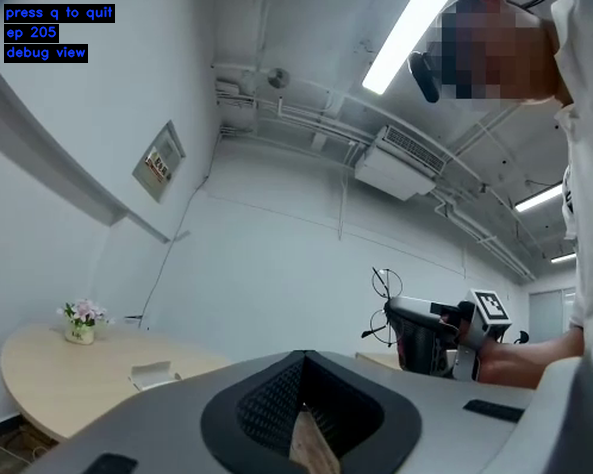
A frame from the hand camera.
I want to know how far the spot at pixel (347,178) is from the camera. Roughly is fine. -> 8 ft
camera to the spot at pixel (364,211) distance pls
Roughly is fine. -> 8 ft
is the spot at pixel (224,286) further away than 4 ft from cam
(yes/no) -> yes
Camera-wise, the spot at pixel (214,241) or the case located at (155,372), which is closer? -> the case located at (155,372)
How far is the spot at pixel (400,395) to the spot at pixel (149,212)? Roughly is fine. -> 6 ft
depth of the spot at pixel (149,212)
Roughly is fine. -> 4 ft
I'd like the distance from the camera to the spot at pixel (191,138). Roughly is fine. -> 5 ft
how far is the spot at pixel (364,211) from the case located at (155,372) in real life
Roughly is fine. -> 8 ft
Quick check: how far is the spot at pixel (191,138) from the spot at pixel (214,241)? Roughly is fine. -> 3 ft
